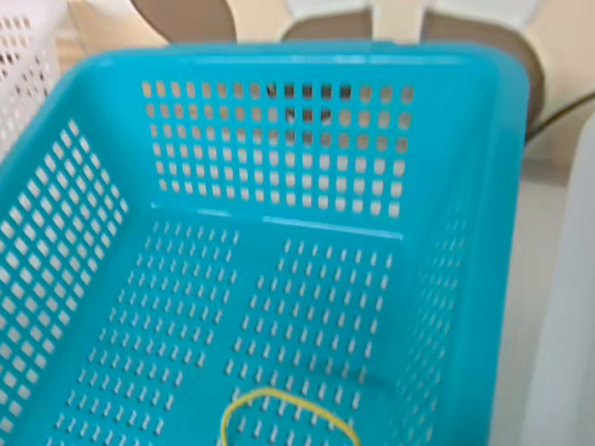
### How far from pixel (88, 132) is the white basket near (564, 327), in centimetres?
Roughly 28.2cm

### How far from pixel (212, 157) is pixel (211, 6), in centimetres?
Roughly 12.9cm

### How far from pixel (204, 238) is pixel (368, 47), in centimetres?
Roughly 15.1cm

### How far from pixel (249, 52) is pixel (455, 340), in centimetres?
Roughly 20.0cm

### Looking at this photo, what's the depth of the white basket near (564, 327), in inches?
Roughly 8.5in

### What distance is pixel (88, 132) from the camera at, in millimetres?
Roughly 361mm

